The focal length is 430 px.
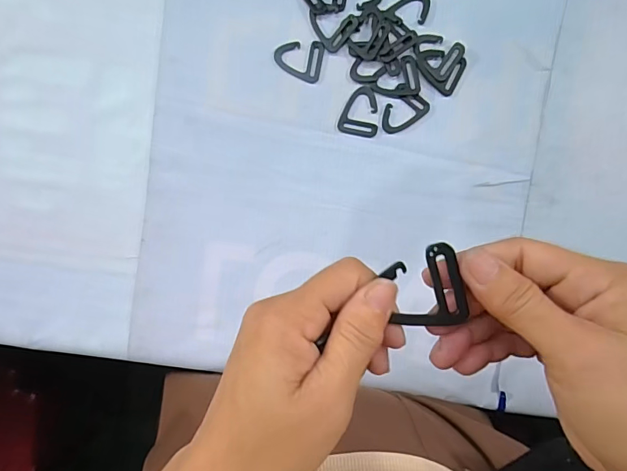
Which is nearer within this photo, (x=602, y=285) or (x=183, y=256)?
(x=602, y=285)

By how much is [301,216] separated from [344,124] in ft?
0.310

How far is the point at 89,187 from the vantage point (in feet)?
1.328

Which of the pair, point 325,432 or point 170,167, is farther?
point 170,167

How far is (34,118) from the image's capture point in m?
0.405

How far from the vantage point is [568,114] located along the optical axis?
390 mm

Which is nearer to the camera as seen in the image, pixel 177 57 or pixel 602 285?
pixel 602 285

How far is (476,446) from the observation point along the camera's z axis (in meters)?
0.327

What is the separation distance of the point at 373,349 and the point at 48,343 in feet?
1.268

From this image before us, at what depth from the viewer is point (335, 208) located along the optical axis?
0.401m

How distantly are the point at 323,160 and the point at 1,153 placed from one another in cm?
30.1

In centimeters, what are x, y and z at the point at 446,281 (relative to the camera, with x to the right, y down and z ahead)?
(5.9, 2.0, 18.8)

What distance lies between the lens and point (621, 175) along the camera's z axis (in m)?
0.396

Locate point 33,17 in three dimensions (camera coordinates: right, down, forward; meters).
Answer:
(-0.262, -0.204, 0.400)

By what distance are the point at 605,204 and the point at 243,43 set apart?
14.37 inches

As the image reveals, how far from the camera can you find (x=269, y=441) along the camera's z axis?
0.525ft

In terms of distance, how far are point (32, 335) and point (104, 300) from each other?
84 millimetres

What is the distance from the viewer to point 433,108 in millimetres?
392

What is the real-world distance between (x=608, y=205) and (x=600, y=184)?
2.1 cm

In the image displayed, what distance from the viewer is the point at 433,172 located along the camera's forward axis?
39.0 cm

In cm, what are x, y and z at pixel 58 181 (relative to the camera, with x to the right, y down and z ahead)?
(-24.1, -5.1, 40.5)
